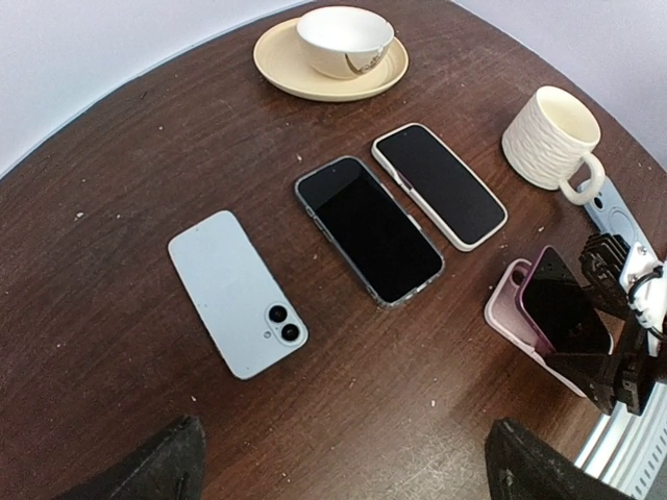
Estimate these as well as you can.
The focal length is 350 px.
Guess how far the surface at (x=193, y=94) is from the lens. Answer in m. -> It's about 0.385 m away.
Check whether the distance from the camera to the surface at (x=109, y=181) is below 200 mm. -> no
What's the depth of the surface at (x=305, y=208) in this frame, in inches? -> It's 12.7 in away.
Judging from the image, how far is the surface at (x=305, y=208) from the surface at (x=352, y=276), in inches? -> That's roughly 3.0 in.
